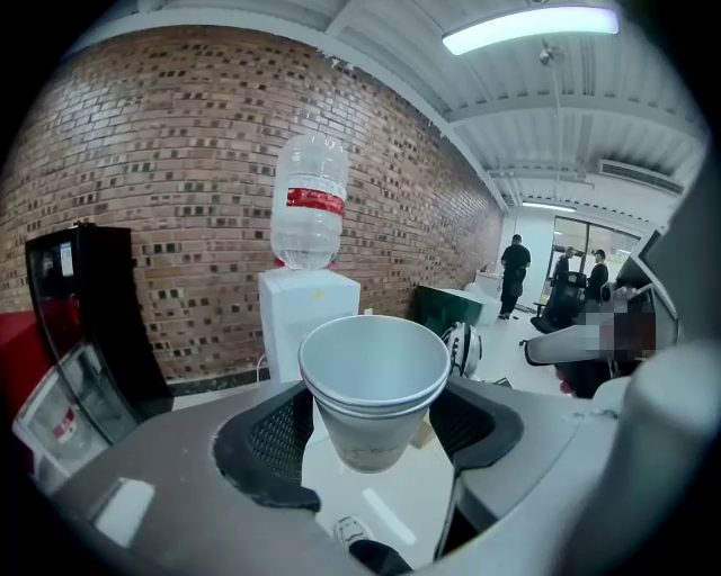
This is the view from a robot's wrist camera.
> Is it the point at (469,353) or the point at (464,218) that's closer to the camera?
the point at (469,353)
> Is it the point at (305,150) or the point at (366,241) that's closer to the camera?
the point at (305,150)
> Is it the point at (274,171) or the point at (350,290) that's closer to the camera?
the point at (350,290)
